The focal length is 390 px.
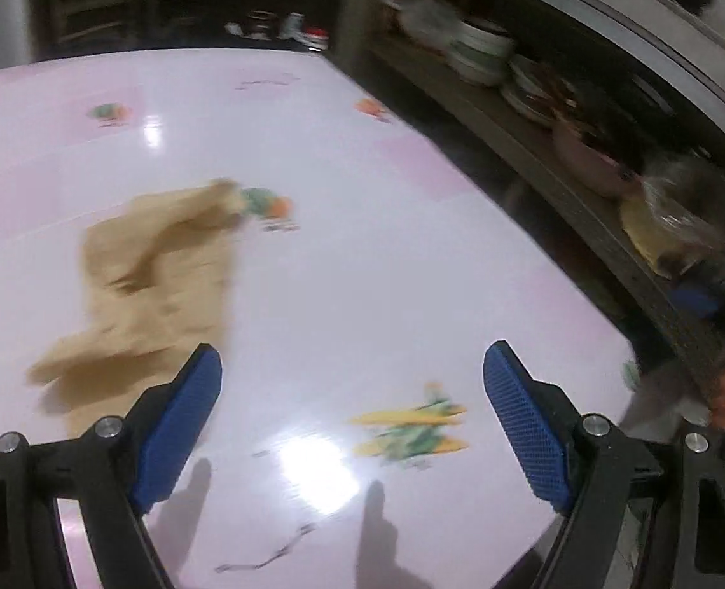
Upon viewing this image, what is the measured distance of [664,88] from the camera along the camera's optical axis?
628 mm

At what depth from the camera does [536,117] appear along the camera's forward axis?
2.451 feet

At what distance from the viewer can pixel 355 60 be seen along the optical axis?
96.6cm

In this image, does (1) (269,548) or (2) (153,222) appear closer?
(1) (269,548)

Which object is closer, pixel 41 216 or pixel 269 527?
pixel 269 527

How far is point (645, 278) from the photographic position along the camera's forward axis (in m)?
0.557

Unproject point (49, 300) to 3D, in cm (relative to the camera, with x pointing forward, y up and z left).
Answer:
(18.9, -1.0, 19.5)

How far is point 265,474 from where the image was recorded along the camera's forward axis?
0.589 feet

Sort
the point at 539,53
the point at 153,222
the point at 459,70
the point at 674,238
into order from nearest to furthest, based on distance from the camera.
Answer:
the point at 153,222, the point at 674,238, the point at 459,70, the point at 539,53

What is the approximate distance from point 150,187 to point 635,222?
2.408 ft

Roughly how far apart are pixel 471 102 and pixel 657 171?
17.37 inches

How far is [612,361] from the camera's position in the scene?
28.3cm

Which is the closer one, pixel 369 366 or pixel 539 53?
pixel 369 366

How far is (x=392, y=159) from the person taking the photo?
36.4 centimetres

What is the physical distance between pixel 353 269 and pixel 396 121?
0.227m

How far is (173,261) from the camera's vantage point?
21.6cm

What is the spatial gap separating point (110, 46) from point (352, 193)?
133.6cm

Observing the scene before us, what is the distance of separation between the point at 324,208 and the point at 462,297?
12.6cm

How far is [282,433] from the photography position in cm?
19.5

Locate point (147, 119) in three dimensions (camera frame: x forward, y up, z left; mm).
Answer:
(309, 164, 208)

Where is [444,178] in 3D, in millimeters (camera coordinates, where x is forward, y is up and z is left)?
(366, 112, -80)

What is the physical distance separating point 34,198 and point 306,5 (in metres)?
1.351

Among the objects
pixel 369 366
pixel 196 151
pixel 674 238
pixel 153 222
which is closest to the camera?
pixel 153 222
